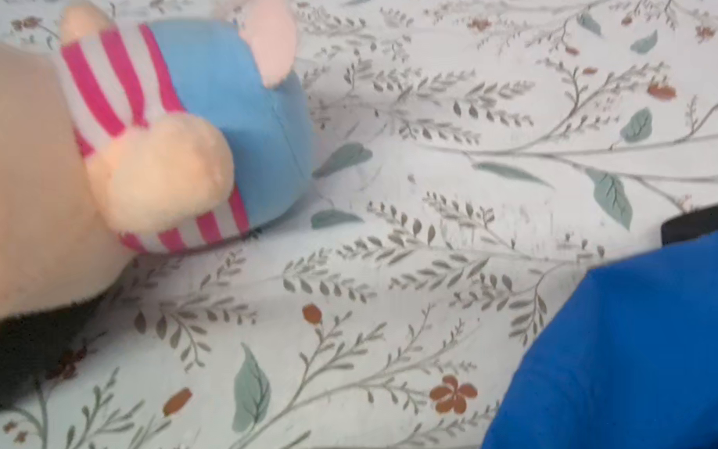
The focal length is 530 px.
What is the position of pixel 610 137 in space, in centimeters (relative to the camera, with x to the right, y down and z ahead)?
(13.0, -4.3, 25.3)

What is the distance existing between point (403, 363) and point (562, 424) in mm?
74

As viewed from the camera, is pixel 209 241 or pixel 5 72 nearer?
pixel 5 72

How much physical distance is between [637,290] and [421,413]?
81 millimetres

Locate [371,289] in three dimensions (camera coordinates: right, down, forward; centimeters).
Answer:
(0.7, 2.4, 21.4)

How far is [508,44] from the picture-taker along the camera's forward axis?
12.94 inches

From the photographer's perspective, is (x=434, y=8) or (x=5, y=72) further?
(x=434, y=8)

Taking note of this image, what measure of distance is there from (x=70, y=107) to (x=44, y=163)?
21 mm

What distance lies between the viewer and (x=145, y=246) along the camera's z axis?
208mm

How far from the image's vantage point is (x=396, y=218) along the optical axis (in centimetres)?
23.8

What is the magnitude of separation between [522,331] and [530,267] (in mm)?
30

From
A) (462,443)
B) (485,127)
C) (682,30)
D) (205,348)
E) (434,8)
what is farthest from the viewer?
(434,8)

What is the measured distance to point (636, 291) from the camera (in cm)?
15.0

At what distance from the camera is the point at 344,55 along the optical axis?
347mm

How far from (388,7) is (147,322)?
268mm

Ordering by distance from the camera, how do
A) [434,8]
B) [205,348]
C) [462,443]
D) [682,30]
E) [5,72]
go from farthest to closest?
[434,8] → [682,30] → [205,348] → [5,72] → [462,443]

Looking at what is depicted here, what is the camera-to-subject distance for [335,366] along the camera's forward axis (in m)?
0.195

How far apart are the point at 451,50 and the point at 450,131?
0.267 ft

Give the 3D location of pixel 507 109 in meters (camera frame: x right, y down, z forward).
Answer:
(0.082, -0.059, 0.281)

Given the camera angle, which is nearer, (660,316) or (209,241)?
(660,316)

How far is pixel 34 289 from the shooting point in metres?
0.178

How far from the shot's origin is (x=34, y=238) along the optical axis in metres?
0.176

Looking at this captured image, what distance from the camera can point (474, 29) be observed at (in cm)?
34.8
